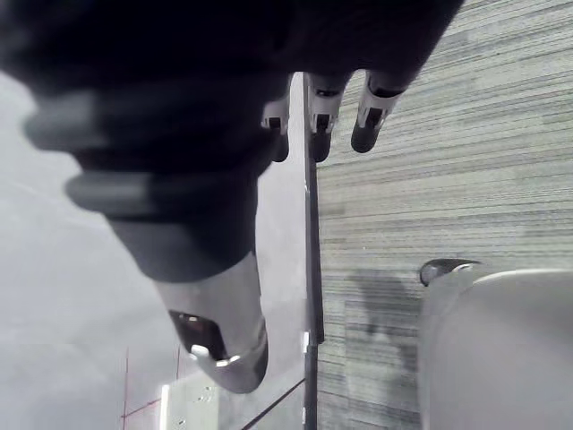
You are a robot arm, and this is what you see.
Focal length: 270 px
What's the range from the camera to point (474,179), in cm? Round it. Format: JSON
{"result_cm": 52}

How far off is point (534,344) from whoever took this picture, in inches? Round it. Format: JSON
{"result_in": 5}

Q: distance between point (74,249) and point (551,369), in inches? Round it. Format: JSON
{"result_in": 12}

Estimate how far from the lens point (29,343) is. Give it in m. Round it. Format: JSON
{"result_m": 0.19}

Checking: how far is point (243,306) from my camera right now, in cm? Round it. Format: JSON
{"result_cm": 7}

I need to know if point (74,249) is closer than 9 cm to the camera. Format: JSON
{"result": false}

